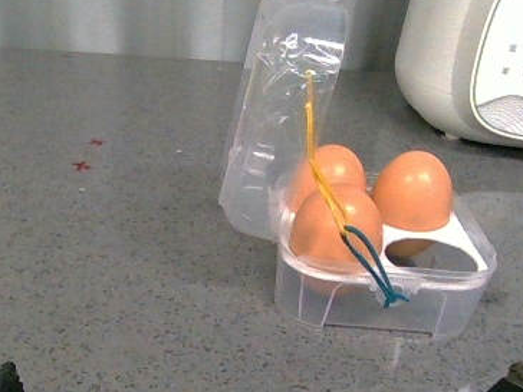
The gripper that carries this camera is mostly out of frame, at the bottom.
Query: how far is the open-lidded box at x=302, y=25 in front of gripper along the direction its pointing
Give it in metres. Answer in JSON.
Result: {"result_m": 0.174}
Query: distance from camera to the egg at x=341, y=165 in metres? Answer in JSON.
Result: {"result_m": 0.291}
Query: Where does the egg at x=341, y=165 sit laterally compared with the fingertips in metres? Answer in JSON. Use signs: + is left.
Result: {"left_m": -0.061}
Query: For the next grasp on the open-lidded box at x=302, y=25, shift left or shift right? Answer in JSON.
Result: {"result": "right"}
